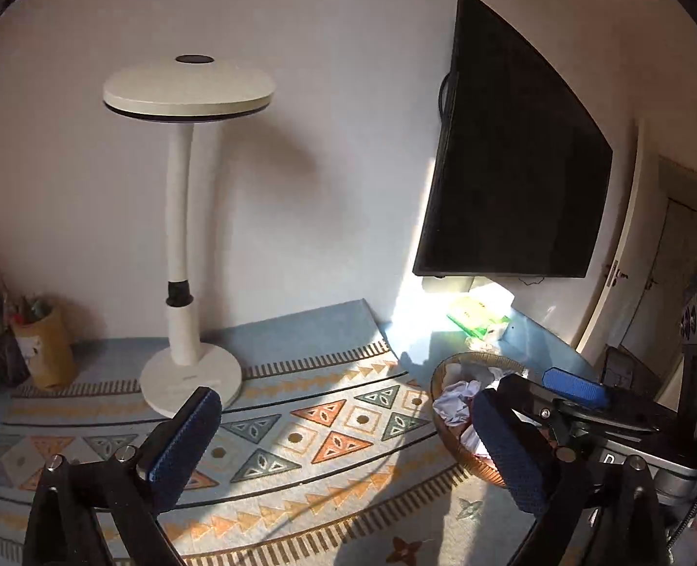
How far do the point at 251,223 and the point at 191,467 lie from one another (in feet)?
1.315

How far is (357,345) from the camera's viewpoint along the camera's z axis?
21.16 inches

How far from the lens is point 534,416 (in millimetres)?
113

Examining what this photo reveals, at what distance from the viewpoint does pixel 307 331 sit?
523 millimetres

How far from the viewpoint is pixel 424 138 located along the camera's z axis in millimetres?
500

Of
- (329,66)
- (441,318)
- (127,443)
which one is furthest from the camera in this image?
(441,318)

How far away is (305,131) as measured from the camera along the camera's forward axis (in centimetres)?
40.6

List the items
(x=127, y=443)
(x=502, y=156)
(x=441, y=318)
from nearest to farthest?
1. (x=127, y=443)
2. (x=502, y=156)
3. (x=441, y=318)

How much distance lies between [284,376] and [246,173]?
30.8 centimetres

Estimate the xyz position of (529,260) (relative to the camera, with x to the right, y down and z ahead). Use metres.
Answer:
(0.446, -0.063, 0.643)

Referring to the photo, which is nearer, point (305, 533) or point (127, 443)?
point (305, 533)

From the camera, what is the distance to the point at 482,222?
505 millimetres

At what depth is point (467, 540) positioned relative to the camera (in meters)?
0.215

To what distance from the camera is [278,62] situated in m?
0.339

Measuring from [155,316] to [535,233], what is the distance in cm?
80.8

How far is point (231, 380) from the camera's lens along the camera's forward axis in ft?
1.246

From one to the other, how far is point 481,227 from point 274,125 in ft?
1.290

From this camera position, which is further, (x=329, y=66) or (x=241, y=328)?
(x=241, y=328)

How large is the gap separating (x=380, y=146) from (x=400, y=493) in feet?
1.671

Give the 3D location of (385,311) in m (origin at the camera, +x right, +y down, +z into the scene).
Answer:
(0.079, 0.060, 0.630)

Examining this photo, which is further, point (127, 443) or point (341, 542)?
point (127, 443)

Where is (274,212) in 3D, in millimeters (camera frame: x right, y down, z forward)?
(-112, -108, 441)

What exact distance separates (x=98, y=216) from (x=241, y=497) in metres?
0.413
